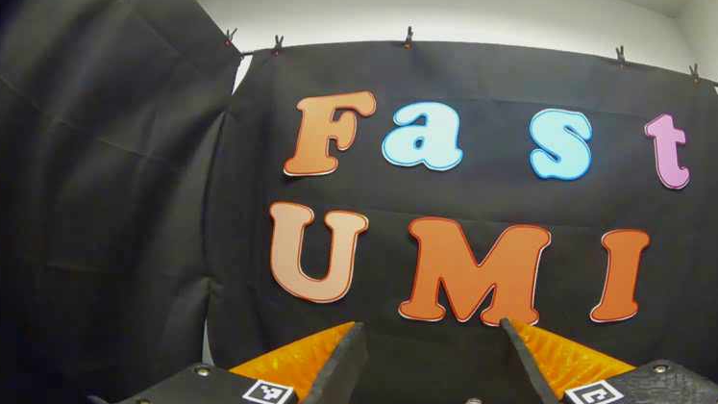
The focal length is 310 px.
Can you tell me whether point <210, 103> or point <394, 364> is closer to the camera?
Point <394, 364>

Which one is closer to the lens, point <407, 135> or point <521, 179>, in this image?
Point <521, 179>

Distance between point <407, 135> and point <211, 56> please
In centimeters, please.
83.7 cm

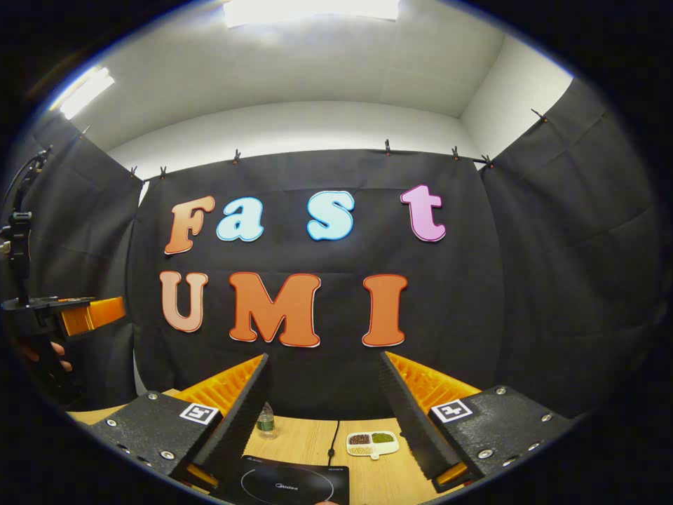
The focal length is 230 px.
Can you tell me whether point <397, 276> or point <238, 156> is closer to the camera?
Point <397, 276>

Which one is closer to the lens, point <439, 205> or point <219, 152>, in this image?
Point <439, 205>

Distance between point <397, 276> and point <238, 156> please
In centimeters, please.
104.2 cm

